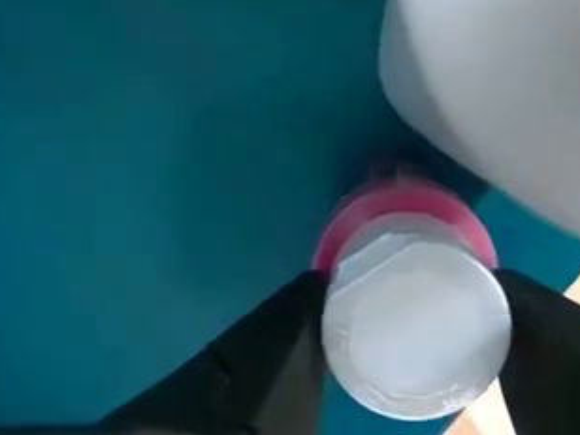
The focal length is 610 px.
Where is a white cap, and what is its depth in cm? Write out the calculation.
Location: (415, 322)
Edge pixels: (343, 249), (478, 396)
Apparent size = √((478 − 343)² + (396 − 249)²) = 200 px
Physical size ≈ 2.9 cm
Distance = focal length × physical size / apparent size = 610 × 2.9 / 200 = 8.8 cm
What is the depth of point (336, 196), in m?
0.18
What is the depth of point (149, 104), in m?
0.18
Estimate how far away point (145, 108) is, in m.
0.18
